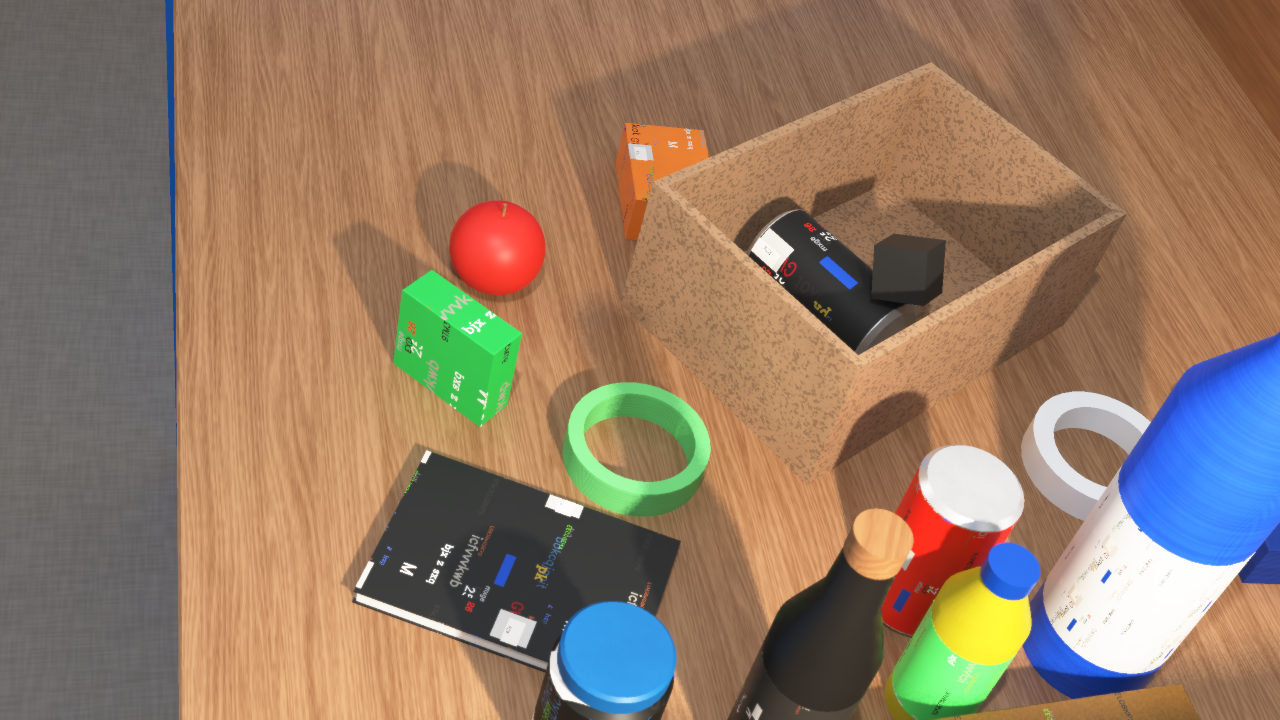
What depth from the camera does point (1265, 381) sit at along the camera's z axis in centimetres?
81.7

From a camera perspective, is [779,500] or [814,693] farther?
[779,500]

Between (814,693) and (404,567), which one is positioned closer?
(814,693)

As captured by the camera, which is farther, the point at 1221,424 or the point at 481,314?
the point at 481,314

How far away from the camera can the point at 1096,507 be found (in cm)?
94.1

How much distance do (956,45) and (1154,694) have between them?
73.9 centimetres

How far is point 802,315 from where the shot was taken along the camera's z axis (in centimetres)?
100.8

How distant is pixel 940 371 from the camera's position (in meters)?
1.103

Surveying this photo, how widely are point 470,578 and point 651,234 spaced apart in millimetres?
286

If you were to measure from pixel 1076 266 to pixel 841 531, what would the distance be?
0.931 feet

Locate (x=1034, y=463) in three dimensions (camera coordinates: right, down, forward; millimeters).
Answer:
(281, 74, 1111)

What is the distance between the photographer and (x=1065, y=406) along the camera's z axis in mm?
1140

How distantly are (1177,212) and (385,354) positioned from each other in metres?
0.722

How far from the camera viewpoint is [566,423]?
41.97 inches

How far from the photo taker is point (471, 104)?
1.279 metres

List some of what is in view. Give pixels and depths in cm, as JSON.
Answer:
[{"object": "bottle", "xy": [829, 631], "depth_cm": 78.4}]

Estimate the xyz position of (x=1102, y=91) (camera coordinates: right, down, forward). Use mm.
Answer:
(438, -254, 1478)

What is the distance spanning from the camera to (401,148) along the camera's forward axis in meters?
1.225
